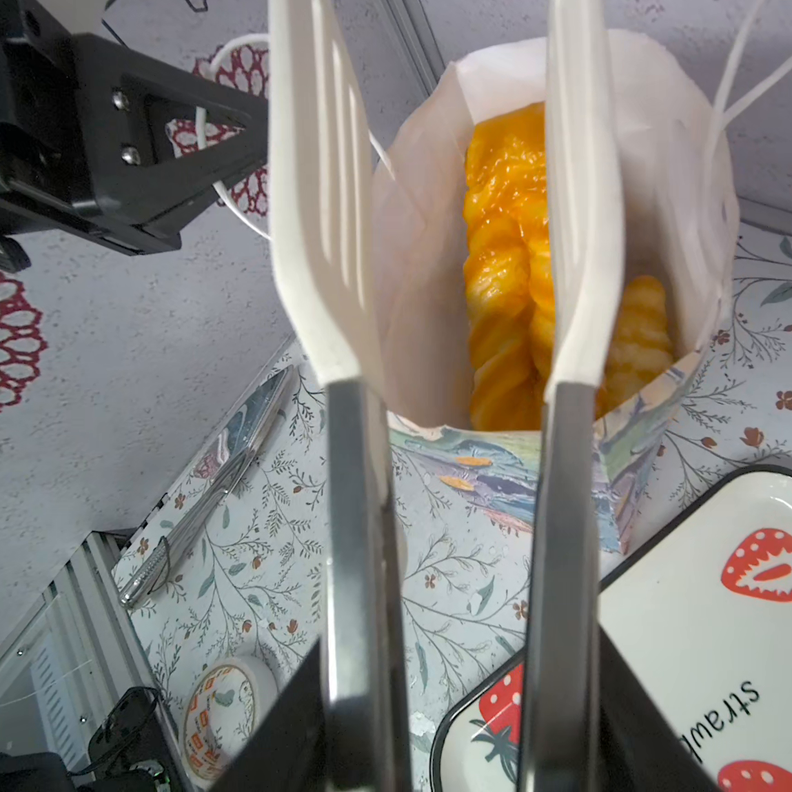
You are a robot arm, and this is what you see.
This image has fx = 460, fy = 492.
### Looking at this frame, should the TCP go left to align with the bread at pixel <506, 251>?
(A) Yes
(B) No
(B)

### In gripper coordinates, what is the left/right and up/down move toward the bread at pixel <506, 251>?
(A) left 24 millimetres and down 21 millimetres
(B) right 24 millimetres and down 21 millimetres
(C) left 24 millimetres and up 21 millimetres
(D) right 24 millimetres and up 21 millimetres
(D)

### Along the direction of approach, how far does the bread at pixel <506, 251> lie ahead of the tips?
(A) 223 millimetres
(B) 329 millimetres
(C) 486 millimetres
(A)

